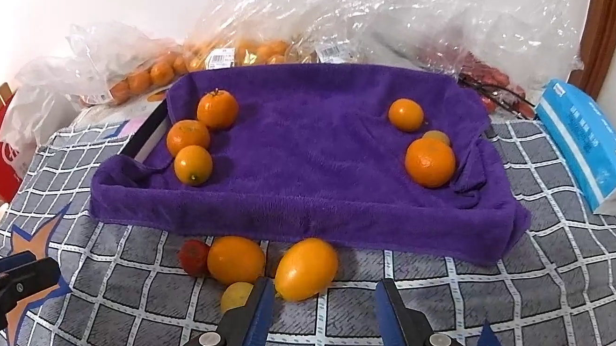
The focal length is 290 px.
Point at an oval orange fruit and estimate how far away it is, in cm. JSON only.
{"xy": [307, 269], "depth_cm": 16.0}
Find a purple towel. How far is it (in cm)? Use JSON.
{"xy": [320, 156], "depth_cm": 24.0}
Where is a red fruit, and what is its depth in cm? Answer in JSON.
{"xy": [193, 256], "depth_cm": 17.1}
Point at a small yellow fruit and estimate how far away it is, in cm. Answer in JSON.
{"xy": [236, 296], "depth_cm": 15.2}
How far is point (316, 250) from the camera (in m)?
0.164
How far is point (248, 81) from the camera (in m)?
0.306
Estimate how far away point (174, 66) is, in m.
0.383
